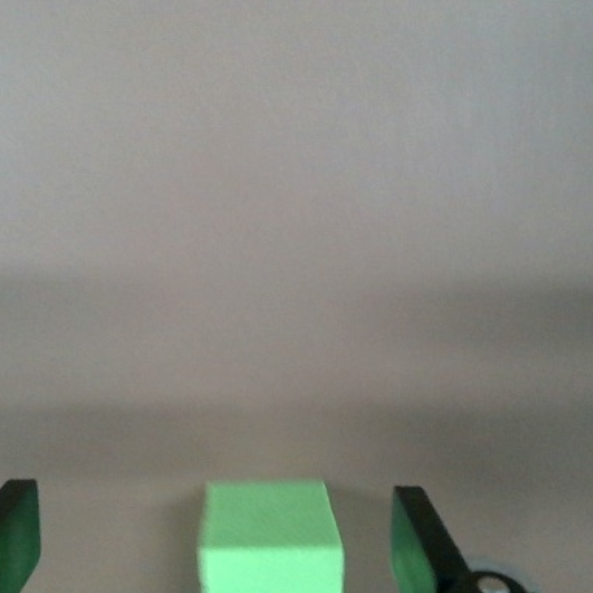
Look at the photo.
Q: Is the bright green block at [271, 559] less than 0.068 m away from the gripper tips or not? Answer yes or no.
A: No.
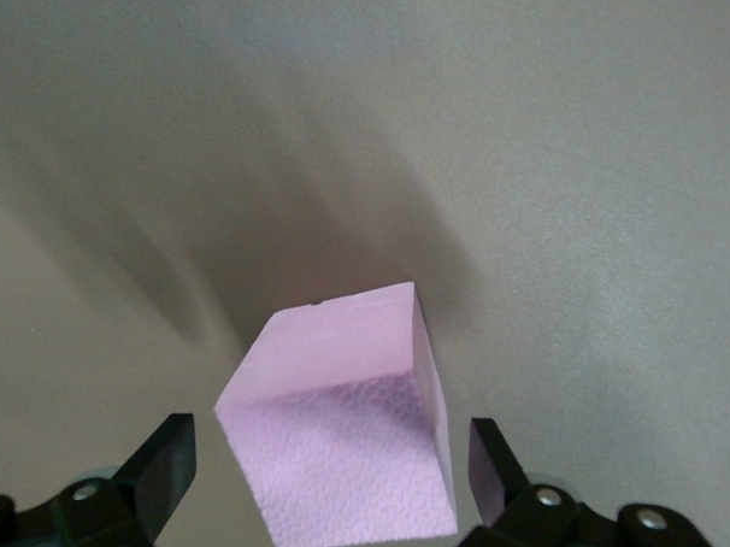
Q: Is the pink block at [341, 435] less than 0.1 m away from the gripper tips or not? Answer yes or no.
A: Yes.
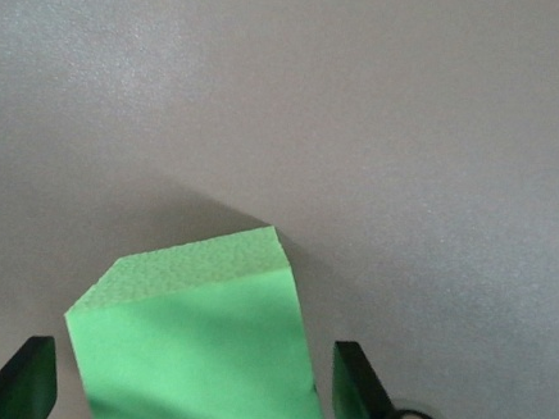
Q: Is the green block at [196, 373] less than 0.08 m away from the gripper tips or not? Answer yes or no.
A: Yes.
